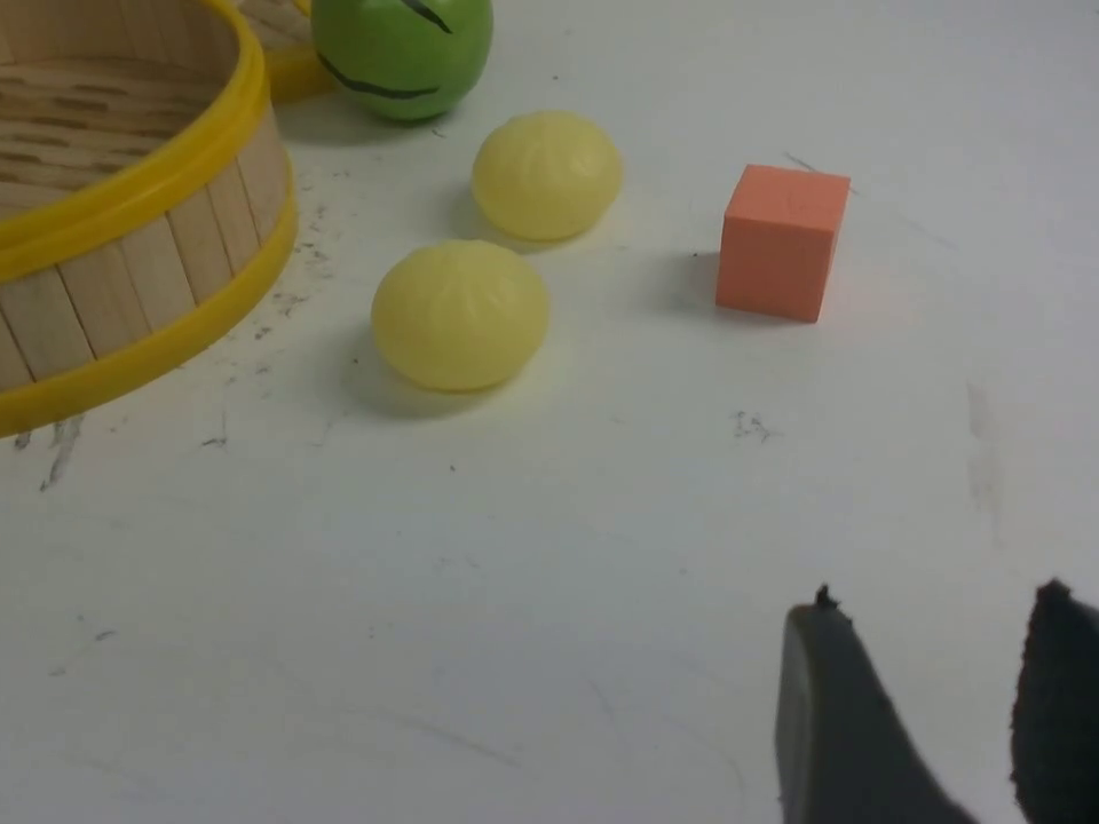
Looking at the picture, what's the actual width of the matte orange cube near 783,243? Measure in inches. 1.4 in
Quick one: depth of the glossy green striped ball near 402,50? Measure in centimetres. 41.0 cm
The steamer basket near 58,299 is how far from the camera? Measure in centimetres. 30.0 cm
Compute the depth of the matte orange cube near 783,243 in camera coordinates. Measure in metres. 0.326 m
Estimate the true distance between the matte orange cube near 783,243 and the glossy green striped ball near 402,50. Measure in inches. 7.1 in
